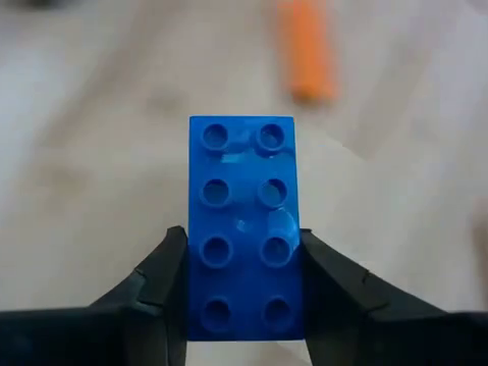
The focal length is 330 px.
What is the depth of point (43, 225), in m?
0.192
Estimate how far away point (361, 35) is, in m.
0.234
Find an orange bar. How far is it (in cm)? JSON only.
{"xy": [308, 56], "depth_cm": 21.6}
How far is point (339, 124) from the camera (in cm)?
22.1
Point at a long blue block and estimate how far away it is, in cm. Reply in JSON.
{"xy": [245, 223], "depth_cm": 9.1}
